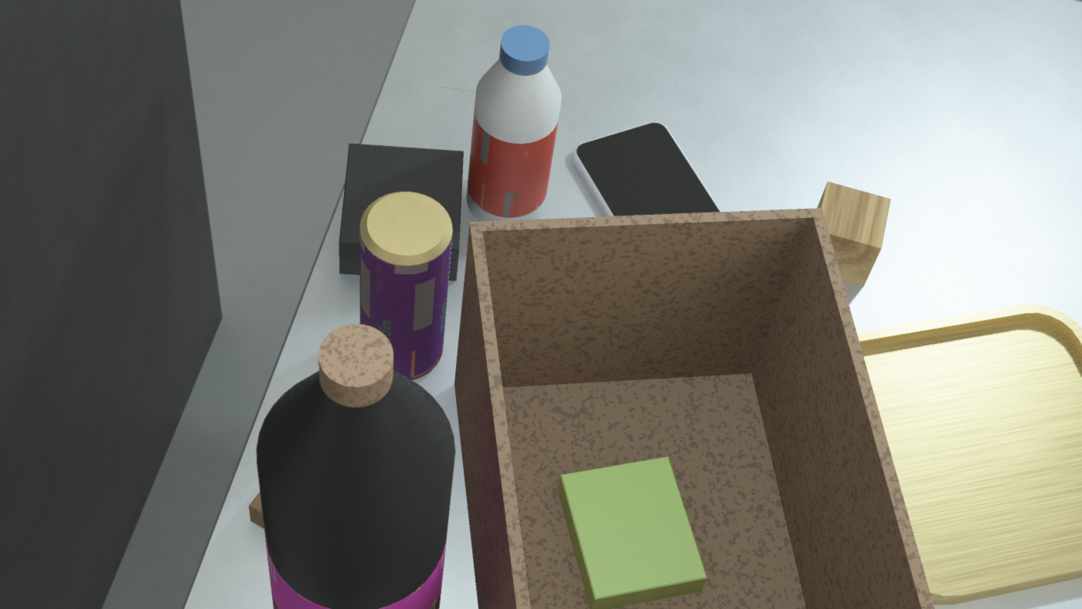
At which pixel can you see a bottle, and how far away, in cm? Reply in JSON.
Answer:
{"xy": [355, 483], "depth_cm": 64.7}

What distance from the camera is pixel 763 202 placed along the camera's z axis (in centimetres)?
109.0

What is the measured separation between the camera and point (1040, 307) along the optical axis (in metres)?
1.04

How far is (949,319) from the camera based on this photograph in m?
1.03

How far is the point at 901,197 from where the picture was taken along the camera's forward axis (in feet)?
3.62

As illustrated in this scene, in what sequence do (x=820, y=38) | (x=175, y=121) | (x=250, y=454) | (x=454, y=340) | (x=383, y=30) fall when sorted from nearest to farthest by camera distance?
1. (x=250, y=454)
2. (x=454, y=340)
3. (x=820, y=38)
4. (x=175, y=121)
5. (x=383, y=30)

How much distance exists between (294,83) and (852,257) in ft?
4.23

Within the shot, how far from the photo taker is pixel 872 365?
40.01 inches

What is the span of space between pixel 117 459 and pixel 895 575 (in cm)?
106.9

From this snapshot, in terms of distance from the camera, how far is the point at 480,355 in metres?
0.82

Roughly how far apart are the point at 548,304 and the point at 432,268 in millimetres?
74

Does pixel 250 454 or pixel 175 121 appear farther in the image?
pixel 175 121

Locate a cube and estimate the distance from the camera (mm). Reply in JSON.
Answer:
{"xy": [855, 229], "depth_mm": 1027}

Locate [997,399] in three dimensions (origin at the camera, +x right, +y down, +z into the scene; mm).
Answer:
(299, 63, 1011)

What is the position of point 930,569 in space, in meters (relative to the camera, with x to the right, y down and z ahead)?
(0.236, 0.161, 0.936)

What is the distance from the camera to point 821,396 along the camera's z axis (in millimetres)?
868

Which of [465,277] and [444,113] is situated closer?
[465,277]

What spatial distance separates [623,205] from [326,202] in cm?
104.8

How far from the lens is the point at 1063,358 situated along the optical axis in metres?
1.03
